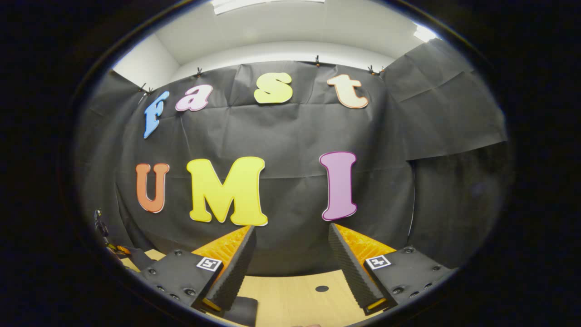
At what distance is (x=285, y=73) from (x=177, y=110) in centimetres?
85.2

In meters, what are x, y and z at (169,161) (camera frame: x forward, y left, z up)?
(0.638, 0.714, 0.038)

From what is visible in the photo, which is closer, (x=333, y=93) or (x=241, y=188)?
(x=241, y=188)

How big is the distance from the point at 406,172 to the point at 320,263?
2.406ft

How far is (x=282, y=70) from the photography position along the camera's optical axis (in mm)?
878

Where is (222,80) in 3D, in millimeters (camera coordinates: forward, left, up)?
(836, 523, 740)

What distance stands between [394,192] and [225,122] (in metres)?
1.02

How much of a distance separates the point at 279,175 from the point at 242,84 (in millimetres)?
764

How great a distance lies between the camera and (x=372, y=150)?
0.68 metres

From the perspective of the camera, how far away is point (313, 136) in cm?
72.1

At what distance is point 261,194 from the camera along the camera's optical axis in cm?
61.9

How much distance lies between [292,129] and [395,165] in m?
0.60

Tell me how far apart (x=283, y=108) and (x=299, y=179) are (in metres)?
0.47

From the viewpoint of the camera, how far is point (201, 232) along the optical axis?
1.734 feet

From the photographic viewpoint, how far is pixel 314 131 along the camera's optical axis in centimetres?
73.3

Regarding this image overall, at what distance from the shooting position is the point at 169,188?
58.5 cm

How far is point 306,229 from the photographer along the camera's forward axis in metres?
0.59

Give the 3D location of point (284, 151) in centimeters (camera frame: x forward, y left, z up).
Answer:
(68.4, 3.4, 8.3)

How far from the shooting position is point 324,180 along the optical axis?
627 mm

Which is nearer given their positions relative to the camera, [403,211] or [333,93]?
[403,211]

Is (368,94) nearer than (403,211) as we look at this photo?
No
